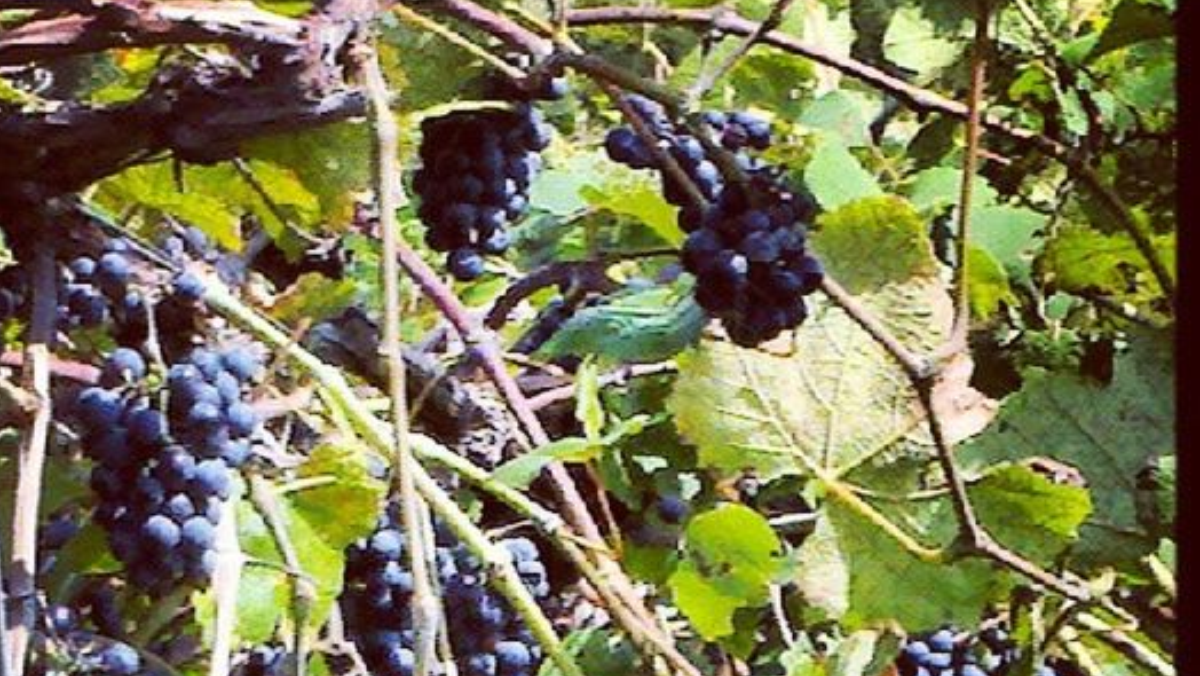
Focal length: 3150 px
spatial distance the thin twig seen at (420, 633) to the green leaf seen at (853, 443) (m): 0.3
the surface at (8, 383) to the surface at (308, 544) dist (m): 0.2
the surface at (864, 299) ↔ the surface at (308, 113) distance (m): 0.3
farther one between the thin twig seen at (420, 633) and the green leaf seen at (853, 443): green leaf
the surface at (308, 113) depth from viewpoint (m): 1.4
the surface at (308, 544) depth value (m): 1.6
